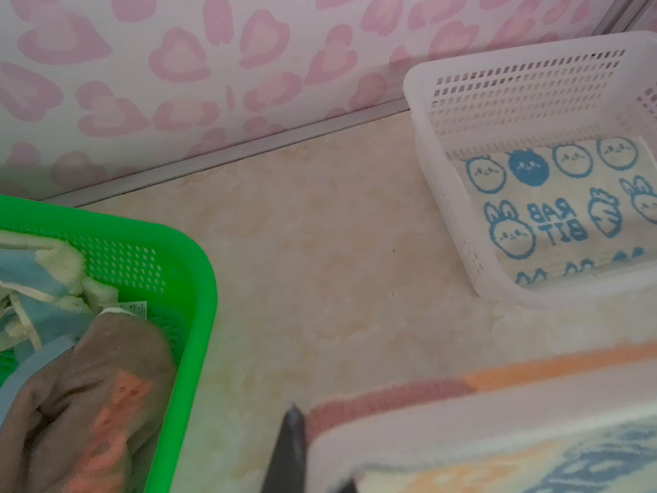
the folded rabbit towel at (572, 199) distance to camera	0.476m
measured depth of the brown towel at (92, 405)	0.308m
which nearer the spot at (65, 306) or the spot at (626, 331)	The spot at (65, 306)
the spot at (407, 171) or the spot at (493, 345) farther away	The spot at (407, 171)
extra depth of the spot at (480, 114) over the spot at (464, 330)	0.069m
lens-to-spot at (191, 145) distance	0.488m
